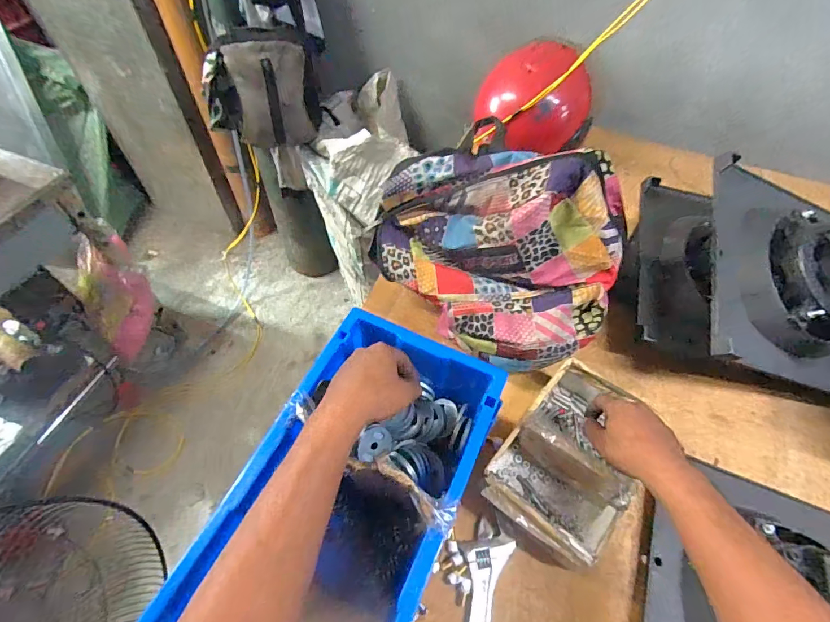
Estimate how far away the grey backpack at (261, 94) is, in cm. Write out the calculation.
Endpoints: (260, 28), (260, 147)
Real size ≈ 29.3 cm
Size in the image = 147 − 28 = 119 px
Focal length ≈ 420 px
Distance = focal length × real size ÷ size in the image = 420 × 29.3 ÷ 119 = 103.4 cm
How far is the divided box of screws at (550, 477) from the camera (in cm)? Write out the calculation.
Endpoints: (618, 387), (520, 534)
Real size ≈ 23.0 cm
Size in the image = √((618 − 520)² + (534 − 387)²) = 177 px
Distance = focal length × real size ÷ size in the image = 420 × 23.0 ÷ 177 = 54.6 cm
